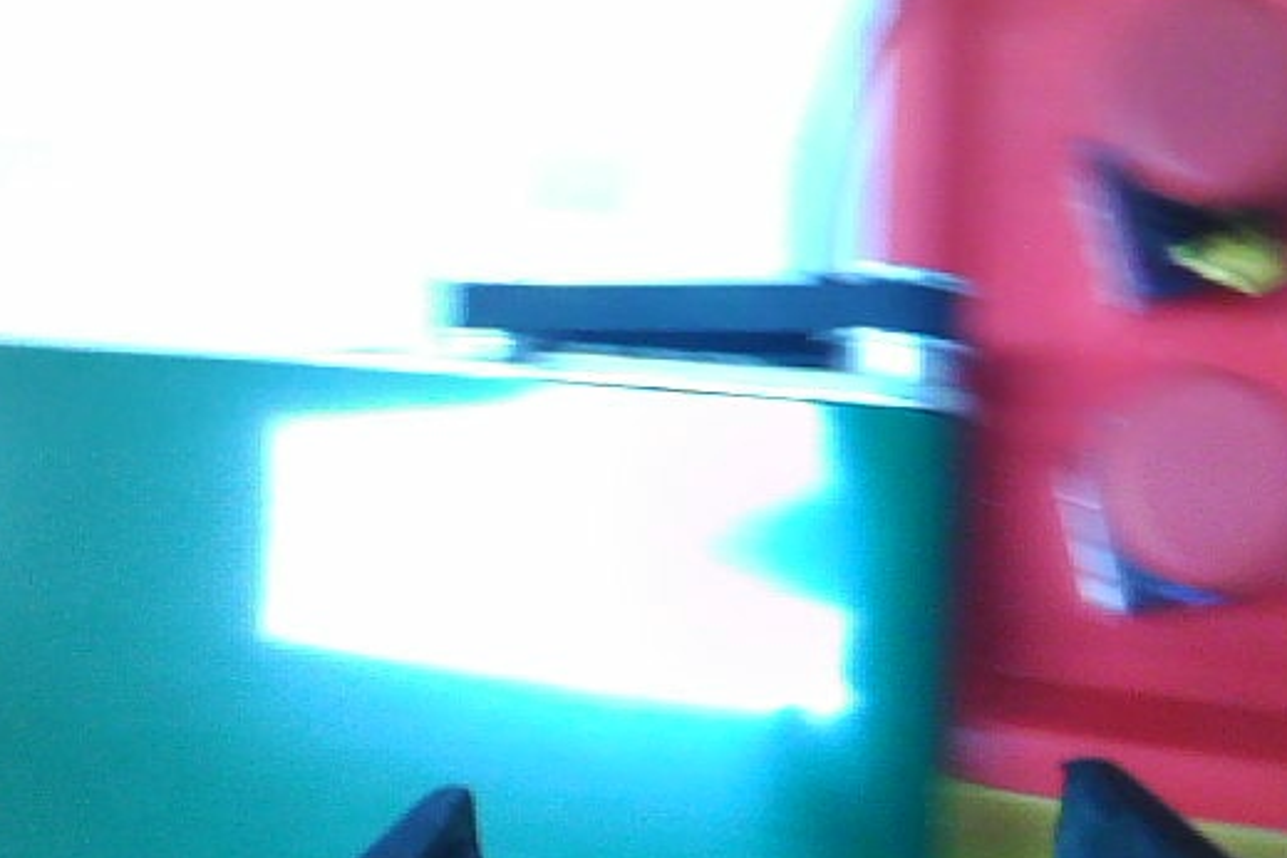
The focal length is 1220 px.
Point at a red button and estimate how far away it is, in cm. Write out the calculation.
Location: (1216, 479)
Edge pixels: (1188, 584), (1239, 377)
Apparent size = √((1239 − 1188)² + (584 − 377)²) = 213 px
Physical size ≈ 3.7 cm
Distance from the camera = focal length × physical size ÷ apparent size = 1220 × 3.7 ÷ 213 = 21.2 cm
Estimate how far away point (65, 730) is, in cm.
24.9
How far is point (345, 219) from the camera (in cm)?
32.9
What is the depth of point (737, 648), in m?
0.230
